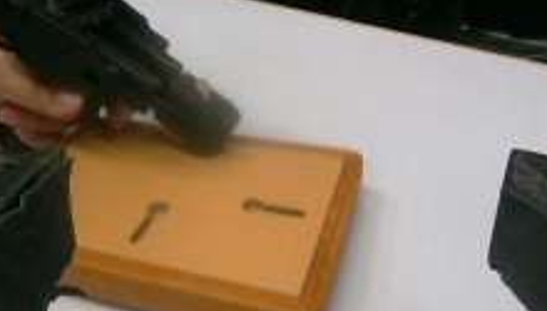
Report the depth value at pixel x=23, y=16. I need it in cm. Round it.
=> 25cm.
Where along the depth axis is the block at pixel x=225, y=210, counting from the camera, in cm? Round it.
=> 25cm.
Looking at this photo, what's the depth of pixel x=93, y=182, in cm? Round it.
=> 27cm.
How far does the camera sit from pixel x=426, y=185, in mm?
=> 315mm.
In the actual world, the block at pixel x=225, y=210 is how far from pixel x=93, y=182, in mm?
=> 72mm.
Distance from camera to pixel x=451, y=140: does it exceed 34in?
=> No.
